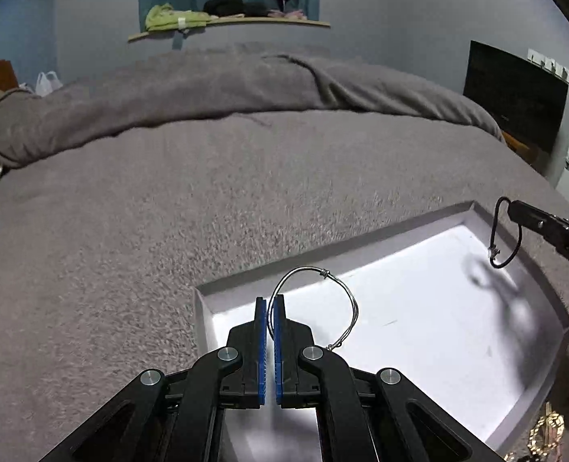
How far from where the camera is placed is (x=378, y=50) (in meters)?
1.79

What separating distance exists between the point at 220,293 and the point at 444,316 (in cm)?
17.3

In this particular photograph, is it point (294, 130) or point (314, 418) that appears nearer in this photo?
point (314, 418)

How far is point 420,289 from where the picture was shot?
0.18 metres

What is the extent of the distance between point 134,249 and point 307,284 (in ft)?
0.54

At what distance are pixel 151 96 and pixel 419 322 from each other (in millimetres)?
599

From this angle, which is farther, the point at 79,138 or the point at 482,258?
the point at 79,138

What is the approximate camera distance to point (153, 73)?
1.760ft

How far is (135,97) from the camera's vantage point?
0.43 metres

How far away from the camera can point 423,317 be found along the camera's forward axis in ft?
0.54

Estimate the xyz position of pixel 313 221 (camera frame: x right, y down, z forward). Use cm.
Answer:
(2.8, -0.9, 24.1)

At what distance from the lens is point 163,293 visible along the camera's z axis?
175 mm

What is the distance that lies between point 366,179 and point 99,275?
0.32 metres

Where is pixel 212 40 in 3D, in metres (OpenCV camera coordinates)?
(-0.526, -1.487, 1.455)

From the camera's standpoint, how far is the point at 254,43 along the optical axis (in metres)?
0.85

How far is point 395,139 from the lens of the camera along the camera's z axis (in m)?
0.41

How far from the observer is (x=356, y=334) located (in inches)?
6.23

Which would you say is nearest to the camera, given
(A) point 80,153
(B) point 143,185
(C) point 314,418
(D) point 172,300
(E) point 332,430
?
(E) point 332,430

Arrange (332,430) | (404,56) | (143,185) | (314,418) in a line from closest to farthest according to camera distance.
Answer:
(332,430), (314,418), (143,185), (404,56)

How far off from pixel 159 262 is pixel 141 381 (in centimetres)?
15.4

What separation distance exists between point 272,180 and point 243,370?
244 mm

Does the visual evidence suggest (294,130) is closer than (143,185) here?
No

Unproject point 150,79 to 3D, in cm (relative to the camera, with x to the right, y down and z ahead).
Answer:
(-32.3, -38.2, 47.1)
